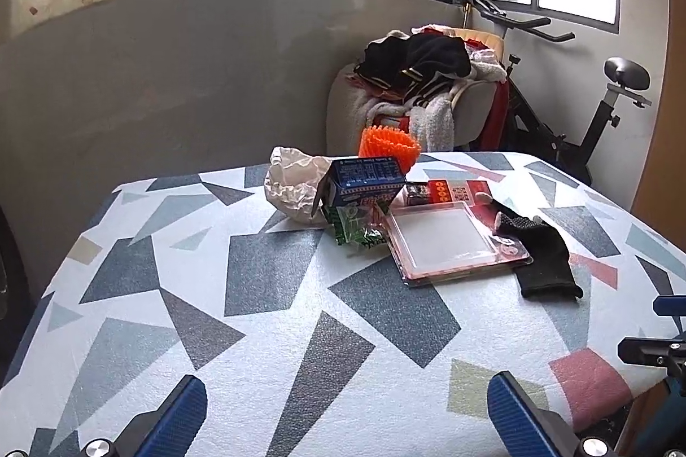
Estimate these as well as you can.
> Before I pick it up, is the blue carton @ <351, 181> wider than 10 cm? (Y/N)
N
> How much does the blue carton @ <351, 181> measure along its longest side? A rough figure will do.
That's around 0.10 m.
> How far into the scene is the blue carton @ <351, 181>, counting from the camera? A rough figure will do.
It's roughly 0.38 m from the lens.
